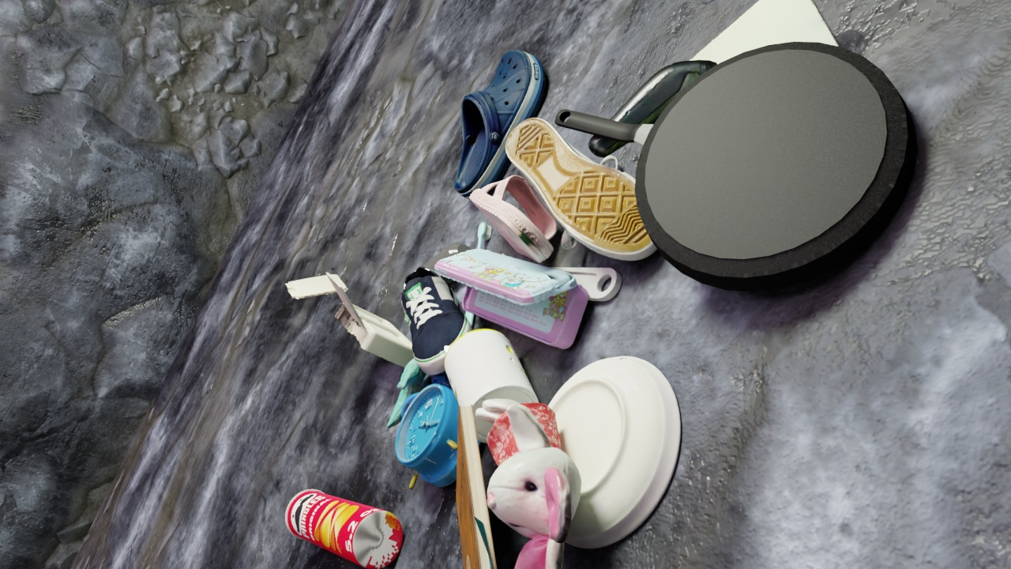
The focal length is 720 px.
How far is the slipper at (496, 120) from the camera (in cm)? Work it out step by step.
Opposite edges: (531, 53), (457, 192)
Actual size across the view ≈ 24.0 cm
Size in pixels = √((531 - 457)² + (192 - 53)²) = 157 px
Depth = focal length · actual size / size in pixels = 720 · 24.0 / 157 = 110.1 cm
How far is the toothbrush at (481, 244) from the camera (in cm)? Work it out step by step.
Opposite edges: (485, 221), (472, 328)
Actual size across the view ≈ 14.8 cm
Size in pixels = √((485 - 472)² + (328 - 221)²) = 108 px
Depth = focal length · actual size / size in pixels = 720 · 14.8 / 108 = 98.7 cm
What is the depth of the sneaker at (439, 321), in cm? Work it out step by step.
Opposite edges: (419, 267), (442, 373)
Actual size across the view ≈ 14.0 cm
Size in pixels = √((442 - 419)² + (373 - 267)²) = 108 px
Depth = focal length · actual size / size in pixels = 720 · 14.0 / 108 = 93.3 cm
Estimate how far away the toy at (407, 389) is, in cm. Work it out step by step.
Opposite edges: (415, 360), (388, 427)
Actual size across the view ≈ 9.6 cm
Size in pixels = √((415 - 388)² + (427 - 360)²) = 72 px
Depth = focal length · actual size / size in pixels = 720 · 9.6 / 72 = 96.0 cm
